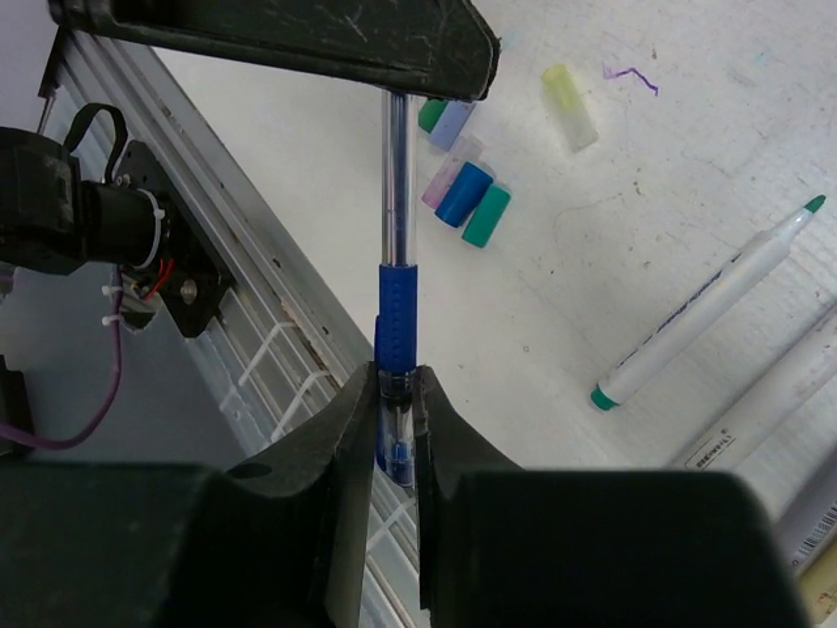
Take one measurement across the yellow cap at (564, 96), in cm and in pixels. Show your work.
Physical size: about 4.0 cm
Endpoints: (552, 68), (586, 146)
Size in the image = sqrt((586 - 552)^2 + (146 - 68)^2) = 85 px
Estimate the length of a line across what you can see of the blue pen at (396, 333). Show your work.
Physical size: about 10.7 cm
Endpoints: (396, 93), (396, 482)
Size in the image = 482 - 93 = 389 px
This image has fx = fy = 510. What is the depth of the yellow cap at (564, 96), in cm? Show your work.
Distance from the camera = focal length * physical size / size in the image = 510 * 4.0 / 85 = 24.0 cm
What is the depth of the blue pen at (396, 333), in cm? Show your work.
Distance from the camera = focal length * physical size / size in the image = 510 * 10.7 / 389 = 14.0 cm
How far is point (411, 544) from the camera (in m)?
0.289
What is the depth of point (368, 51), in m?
0.111
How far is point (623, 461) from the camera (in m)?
0.221
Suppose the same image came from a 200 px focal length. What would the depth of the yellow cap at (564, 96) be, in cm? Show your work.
Distance from the camera = focal length * physical size / size in the image = 200 * 4.0 / 85 = 9.4 cm
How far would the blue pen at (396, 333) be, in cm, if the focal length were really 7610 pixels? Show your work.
Distance from the camera = focal length * physical size / size in the image = 7610 * 10.7 / 389 = 209.3 cm
